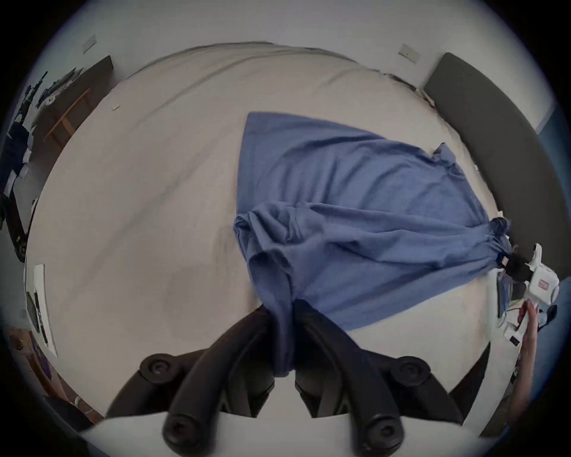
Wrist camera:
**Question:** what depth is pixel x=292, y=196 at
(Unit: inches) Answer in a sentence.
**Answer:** The range from the camera to pixel x=292, y=196 is 7.5 in.

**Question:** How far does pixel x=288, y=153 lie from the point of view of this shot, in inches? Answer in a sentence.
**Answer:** Relative to the camera, pixel x=288, y=153 sits at a depth of 8.6 in.

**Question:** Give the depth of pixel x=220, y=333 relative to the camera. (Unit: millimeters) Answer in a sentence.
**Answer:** Pixel x=220, y=333 has a depth from the camera of 138 mm.

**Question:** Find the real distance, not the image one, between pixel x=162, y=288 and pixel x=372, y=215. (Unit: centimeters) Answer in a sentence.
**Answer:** As the crow flies, pixel x=162, y=288 to pixel x=372, y=215 is 25.4 cm.

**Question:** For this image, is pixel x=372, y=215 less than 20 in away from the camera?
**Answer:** Yep

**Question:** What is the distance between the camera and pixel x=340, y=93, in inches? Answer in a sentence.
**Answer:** The camera is separated from pixel x=340, y=93 by 13.5 in.

